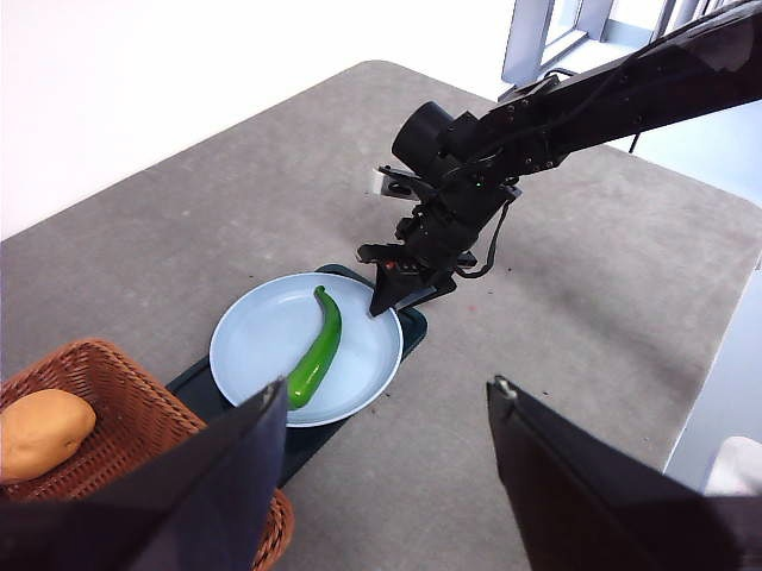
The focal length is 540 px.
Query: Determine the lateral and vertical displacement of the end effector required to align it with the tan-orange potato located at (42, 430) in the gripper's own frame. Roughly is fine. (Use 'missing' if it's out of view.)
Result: left 29 cm, down 20 cm
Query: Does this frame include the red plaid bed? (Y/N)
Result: N
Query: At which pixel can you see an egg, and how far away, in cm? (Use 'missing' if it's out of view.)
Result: missing
